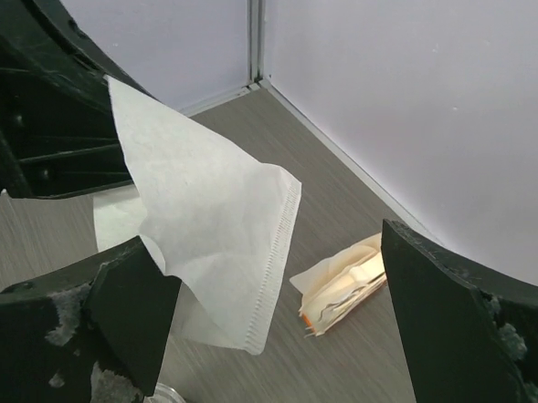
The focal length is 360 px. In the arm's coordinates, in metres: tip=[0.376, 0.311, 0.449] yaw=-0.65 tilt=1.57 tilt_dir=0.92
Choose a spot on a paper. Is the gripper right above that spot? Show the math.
Paper: pixel (211, 211)
Spot straight below the gripper: (281, 243)
Offset right in the image ≈ -0.029 m
Offset up in the image ≈ -0.002 m
Image right, in the arm's axes = (cos(yaw), sin(yaw)) = (cos(-0.65), sin(-0.65)) = (0.796, -0.605)
Image up, in the arm's axes = (-sin(yaw), cos(yaw)) = (0.605, 0.796)
Move = offset right * image right + offset up * image up = -0.029 * (0.796, -0.605) + (-0.002) * (0.605, 0.796) = (-0.024, 0.016) m
Goal = tip + move = (0.376, 0.311) + (-0.024, 0.016) = (0.352, 0.327) m
Distance to move = sqrt((-0.024)^2 + 0.016^2) = 0.029 m
Lined up (within 0.02 m)? 0.029 >= 0.02, so no
